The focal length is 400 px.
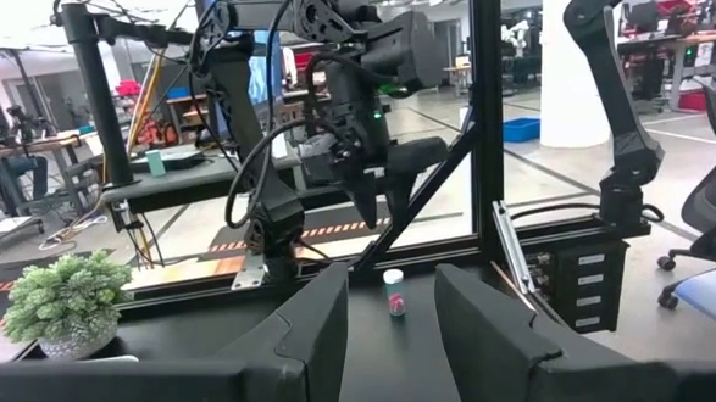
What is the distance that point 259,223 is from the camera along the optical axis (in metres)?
0.61

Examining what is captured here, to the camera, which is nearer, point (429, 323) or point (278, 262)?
point (429, 323)

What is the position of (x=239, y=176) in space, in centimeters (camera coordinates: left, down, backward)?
(17.2, -3.6, -57.5)

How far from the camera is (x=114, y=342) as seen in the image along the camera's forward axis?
574 millimetres

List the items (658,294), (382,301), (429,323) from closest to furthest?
(429,323)
(382,301)
(658,294)

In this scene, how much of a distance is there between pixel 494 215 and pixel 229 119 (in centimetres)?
43.6

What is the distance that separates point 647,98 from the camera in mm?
4989

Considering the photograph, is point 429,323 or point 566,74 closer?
point 429,323

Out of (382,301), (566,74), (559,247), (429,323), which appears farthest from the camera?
(566,74)

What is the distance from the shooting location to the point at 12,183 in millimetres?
3437

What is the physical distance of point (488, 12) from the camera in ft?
1.78

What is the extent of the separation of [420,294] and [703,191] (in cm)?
164.9

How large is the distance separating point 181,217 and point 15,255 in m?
1.29

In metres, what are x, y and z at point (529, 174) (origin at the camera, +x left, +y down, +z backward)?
(-1.503, -0.227, -3.453)

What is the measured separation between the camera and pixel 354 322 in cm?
55.1

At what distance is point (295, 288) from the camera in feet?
2.13

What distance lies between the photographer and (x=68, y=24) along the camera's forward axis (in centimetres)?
82.5

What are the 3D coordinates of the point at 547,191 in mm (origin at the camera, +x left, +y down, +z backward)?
(-1462, -69, -3049)

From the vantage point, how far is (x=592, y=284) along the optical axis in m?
0.68

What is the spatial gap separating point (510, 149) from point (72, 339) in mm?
4338

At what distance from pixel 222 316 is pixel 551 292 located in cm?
55.5

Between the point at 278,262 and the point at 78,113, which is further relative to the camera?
the point at 78,113

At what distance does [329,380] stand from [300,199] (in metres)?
0.88
